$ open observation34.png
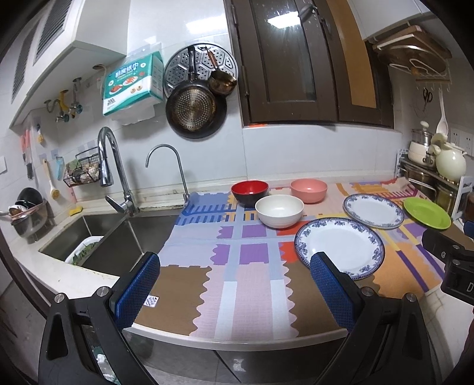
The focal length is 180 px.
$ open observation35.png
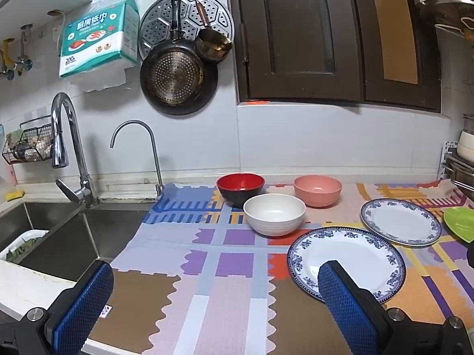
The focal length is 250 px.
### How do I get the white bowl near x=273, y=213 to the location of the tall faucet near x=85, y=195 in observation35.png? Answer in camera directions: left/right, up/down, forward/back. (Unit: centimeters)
left: 51.8, up: 3.6 and forward: 15.8

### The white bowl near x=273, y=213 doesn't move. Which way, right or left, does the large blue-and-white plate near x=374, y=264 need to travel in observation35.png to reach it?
left

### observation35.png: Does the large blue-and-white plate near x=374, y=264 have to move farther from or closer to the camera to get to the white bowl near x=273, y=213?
farther

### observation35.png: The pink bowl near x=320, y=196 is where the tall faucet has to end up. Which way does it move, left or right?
right

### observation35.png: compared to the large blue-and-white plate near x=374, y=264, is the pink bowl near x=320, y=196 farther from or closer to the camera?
farther

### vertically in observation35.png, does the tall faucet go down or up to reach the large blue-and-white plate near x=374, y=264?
down

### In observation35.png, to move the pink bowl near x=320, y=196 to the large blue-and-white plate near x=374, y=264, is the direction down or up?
down

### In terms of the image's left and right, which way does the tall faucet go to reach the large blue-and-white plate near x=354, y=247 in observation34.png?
right

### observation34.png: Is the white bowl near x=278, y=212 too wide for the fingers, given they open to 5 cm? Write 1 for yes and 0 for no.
1

